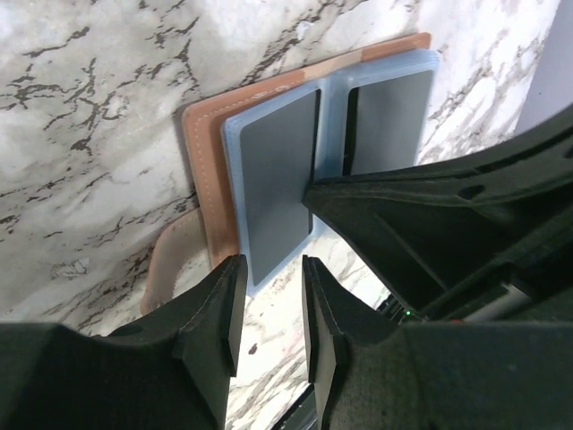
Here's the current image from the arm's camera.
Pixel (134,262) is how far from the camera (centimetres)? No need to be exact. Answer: Somewhere near 13 cm.
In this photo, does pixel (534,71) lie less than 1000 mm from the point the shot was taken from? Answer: yes
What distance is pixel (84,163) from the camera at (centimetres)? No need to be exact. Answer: Approximately 10 cm.
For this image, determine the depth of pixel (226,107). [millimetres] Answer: 125 mm or so.
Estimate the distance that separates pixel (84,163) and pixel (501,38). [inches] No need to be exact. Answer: approx 13 in
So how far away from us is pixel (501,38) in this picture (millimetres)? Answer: Around 295 mm.
